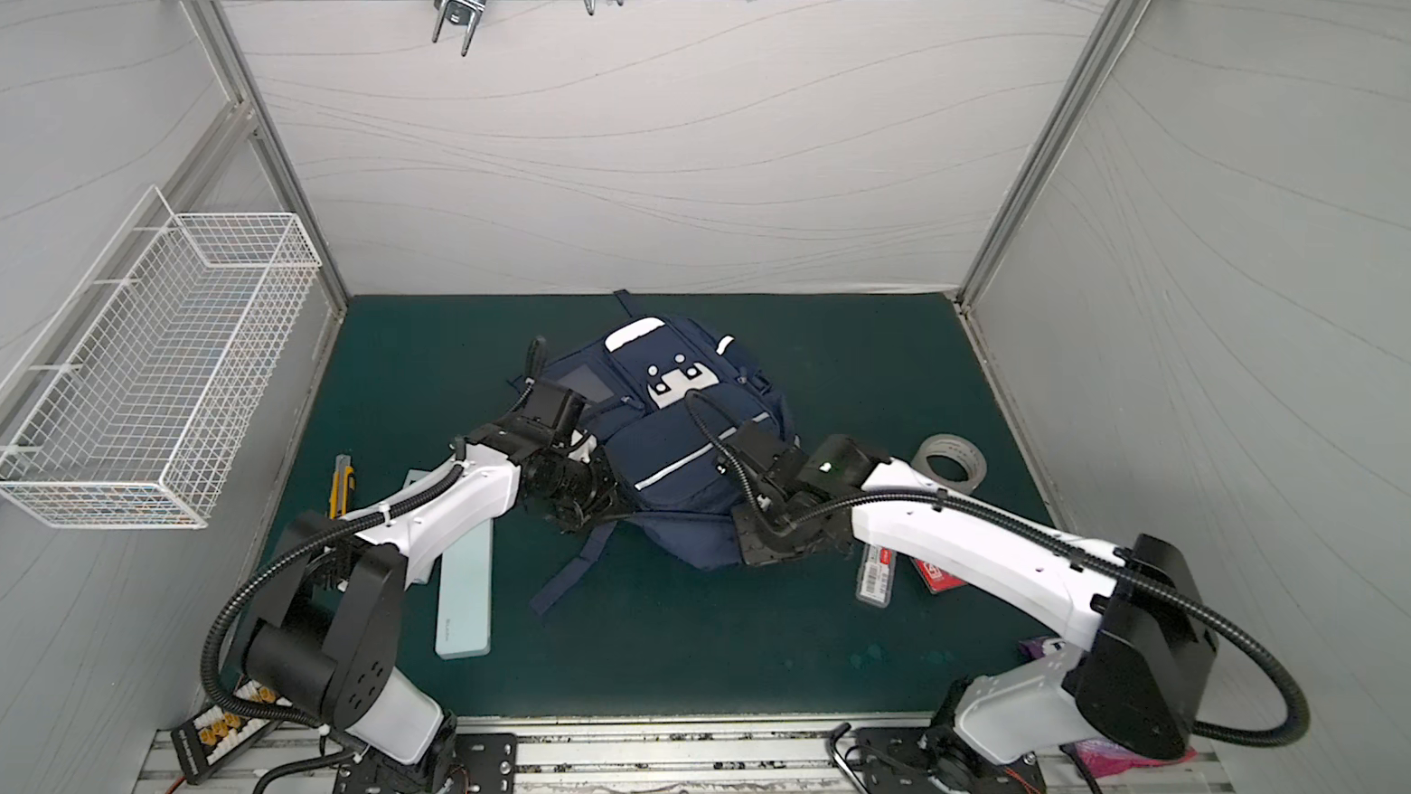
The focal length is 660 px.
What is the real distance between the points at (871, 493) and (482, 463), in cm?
34.2
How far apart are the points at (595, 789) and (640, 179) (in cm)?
85.2
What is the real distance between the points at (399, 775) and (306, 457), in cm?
51.7
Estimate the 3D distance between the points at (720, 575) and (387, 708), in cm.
46.6
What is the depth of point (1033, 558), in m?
0.477
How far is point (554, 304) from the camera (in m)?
1.232
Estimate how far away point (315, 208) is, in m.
1.107
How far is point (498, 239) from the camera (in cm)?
116.9
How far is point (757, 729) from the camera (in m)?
0.789
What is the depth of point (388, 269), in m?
1.214
